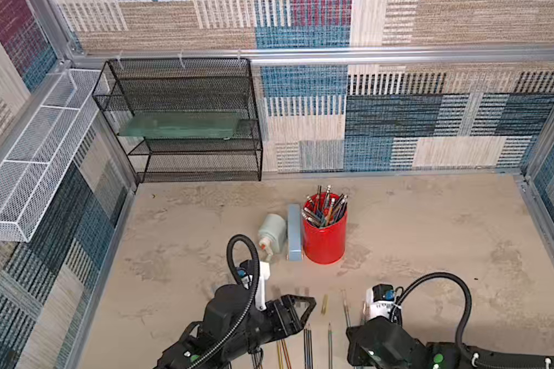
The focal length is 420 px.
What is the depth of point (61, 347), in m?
0.922
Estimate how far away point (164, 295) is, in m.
0.996
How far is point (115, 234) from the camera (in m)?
1.170
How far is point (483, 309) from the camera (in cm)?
95.9
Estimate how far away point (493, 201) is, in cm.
117.2
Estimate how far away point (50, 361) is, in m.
0.887
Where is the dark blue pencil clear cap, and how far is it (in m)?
(307, 343), 0.906 m
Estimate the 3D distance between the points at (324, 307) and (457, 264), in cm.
35.0
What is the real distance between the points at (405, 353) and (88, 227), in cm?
83.9
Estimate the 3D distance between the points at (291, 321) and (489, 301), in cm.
52.4
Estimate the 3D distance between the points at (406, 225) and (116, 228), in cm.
81.5
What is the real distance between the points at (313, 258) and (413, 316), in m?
0.277
